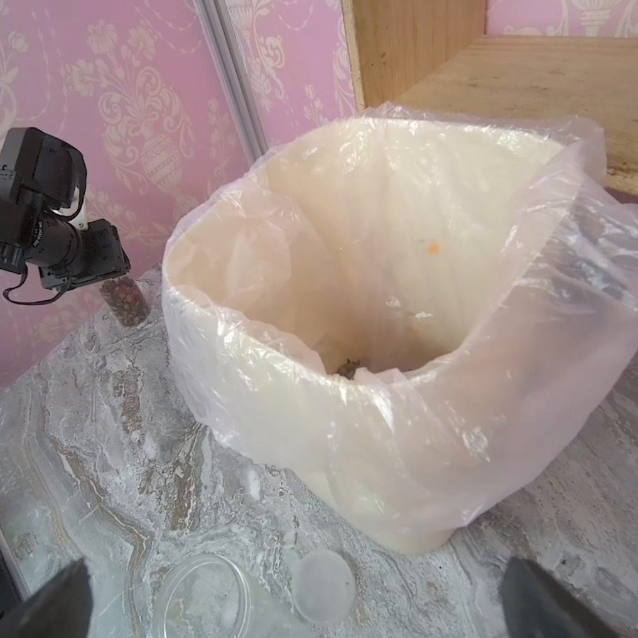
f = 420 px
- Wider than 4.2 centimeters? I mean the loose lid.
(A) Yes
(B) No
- (A) Yes
